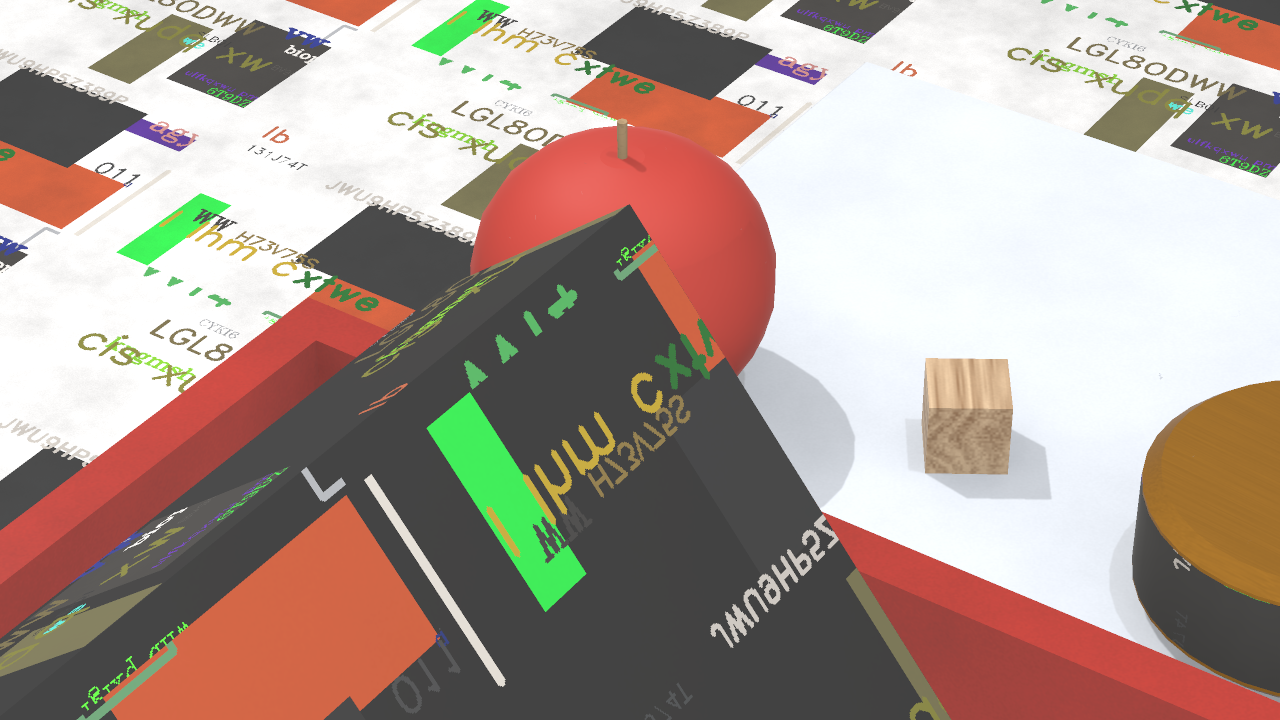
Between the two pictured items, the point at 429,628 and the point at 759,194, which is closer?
the point at 429,628

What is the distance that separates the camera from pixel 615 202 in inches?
29.76

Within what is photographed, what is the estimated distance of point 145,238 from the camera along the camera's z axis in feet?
6.972

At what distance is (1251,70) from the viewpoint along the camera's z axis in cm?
229.4

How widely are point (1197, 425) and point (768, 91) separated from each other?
1549 millimetres

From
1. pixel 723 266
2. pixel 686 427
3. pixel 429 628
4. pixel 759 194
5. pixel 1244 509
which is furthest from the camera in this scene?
pixel 759 194

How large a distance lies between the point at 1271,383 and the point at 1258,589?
7.4 cm

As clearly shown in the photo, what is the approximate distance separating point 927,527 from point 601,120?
4.912 ft

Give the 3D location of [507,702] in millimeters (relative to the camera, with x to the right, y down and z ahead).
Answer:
(-21, 54, 488)

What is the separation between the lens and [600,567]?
507mm

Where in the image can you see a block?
(966,416)

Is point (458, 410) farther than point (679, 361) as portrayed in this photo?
No

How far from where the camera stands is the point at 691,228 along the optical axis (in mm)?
757

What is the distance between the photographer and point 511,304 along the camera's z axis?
509 mm

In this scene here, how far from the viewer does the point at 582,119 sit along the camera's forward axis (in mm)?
2244

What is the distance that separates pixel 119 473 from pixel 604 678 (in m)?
0.194

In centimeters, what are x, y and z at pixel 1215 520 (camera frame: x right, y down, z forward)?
(13.1, 3.7, 71.1)

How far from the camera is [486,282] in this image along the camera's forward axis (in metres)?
0.545
